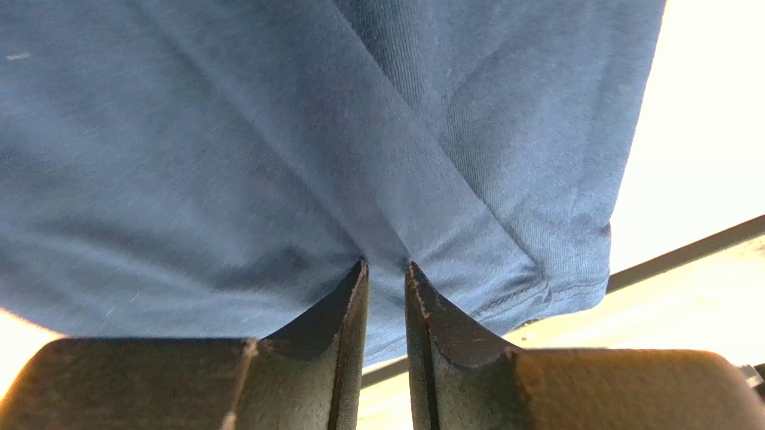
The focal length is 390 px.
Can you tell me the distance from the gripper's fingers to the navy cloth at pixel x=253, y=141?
7.2 cm
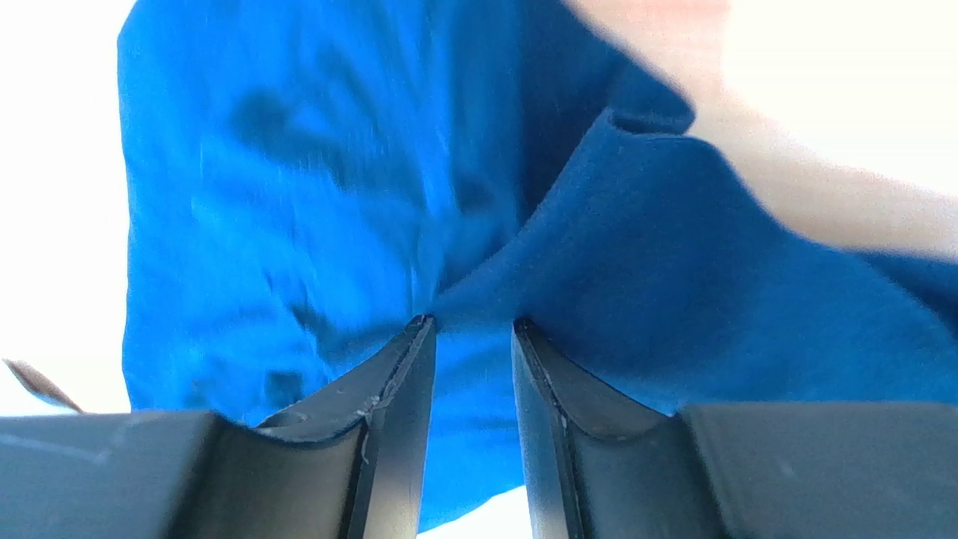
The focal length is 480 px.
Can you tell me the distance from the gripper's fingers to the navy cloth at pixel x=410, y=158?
5.3 cm
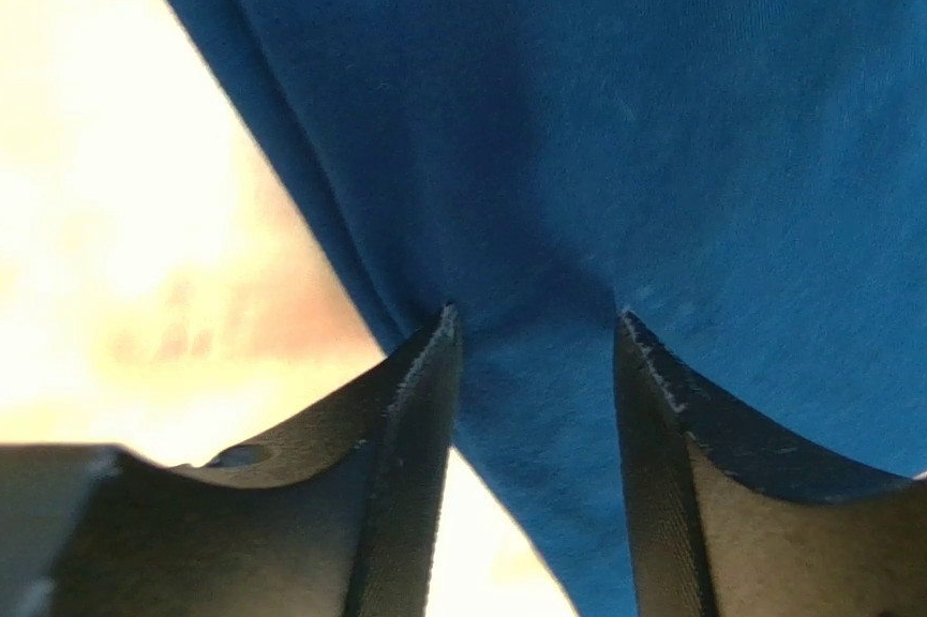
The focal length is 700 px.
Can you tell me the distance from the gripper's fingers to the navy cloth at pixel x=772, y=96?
6.9 cm
